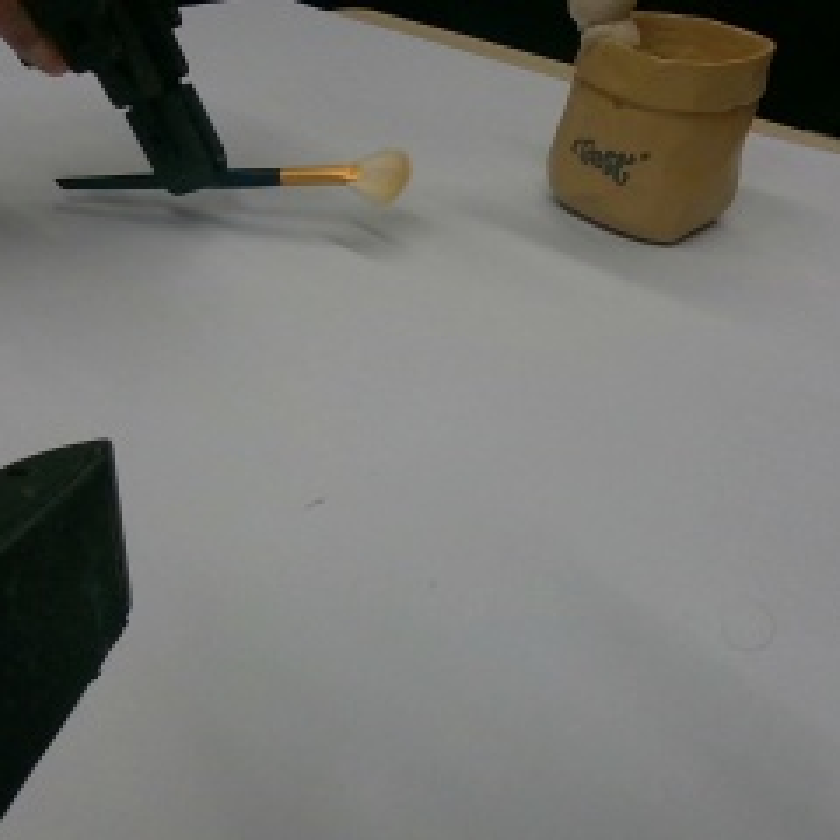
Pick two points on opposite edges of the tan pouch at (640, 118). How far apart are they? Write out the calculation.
True size ≈ 7.6 cm
Edge pixels: (567, 97), (741, 148)
Apparent size = √((741 - 567)² + (148 - 97)²) = 181 px
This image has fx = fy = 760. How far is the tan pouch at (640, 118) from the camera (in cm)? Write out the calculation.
Depth = focal length · true size / apparent size = 760 · 7.6 / 181 = 31.9 cm
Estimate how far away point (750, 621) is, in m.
0.187
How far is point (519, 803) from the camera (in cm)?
15.2
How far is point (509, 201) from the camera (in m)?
0.367
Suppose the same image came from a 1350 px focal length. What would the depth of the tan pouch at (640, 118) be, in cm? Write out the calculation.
Depth = focal length · true size / apparent size = 1350 · 7.6 / 181 = 56.7 cm
